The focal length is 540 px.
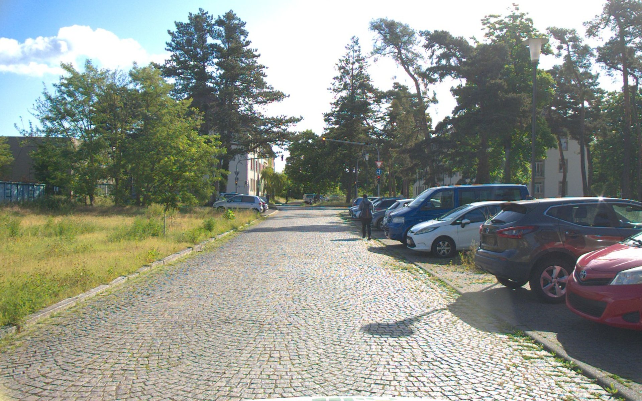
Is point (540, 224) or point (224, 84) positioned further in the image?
point (224, 84)

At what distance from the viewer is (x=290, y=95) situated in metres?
62.4

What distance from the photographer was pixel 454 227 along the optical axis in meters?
14.8

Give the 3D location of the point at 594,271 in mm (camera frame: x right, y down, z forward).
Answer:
(3194, 840, 6441)

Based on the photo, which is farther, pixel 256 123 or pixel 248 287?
pixel 256 123

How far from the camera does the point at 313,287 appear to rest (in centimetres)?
895

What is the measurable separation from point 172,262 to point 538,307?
838cm

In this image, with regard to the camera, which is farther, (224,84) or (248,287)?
(224,84)

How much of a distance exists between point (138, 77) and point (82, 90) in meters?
4.16

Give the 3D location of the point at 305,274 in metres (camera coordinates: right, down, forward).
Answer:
(-0.40, 1.44, 10.52)

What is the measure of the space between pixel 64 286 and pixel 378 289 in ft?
16.2

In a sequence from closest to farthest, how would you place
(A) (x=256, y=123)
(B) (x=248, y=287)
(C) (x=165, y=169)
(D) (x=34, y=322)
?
(D) (x=34, y=322)
(B) (x=248, y=287)
(C) (x=165, y=169)
(A) (x=256, y=123)

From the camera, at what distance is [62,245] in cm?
1418

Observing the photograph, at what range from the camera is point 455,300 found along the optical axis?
8.70 meters

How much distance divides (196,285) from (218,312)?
2539 millimetres

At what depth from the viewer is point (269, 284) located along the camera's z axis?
9.26 meters

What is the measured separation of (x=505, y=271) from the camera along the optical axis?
861 cm

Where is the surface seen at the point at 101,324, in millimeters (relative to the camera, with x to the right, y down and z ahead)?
(-2678, 1452, 6436)

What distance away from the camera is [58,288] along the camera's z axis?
802cm

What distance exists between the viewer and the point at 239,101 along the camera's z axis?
55.5 metres

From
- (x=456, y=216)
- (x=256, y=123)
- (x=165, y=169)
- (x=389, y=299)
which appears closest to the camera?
(x=389, y=299)

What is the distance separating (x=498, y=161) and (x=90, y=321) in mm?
52962

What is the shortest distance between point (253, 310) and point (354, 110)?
74024 mm
